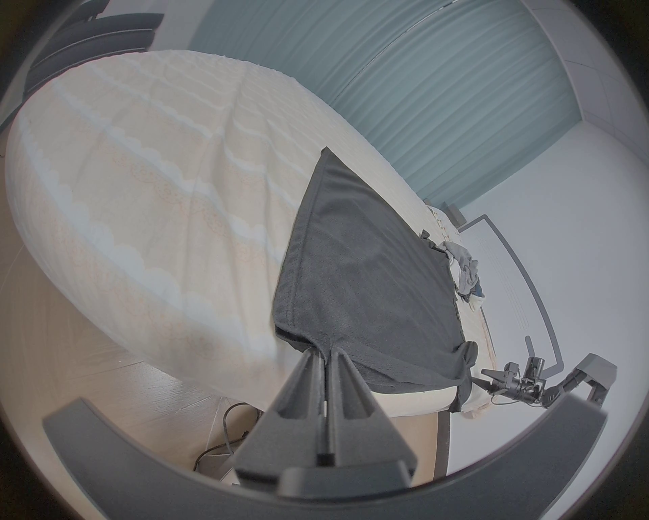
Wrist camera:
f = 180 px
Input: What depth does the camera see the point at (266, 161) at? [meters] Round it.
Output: 0.19 m
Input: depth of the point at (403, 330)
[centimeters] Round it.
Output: 22 cm
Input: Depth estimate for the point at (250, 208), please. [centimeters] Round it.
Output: 15 cm
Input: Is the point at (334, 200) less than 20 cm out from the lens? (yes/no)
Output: No
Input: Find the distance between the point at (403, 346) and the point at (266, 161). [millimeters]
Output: 293 mm
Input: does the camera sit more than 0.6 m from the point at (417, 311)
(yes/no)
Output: No
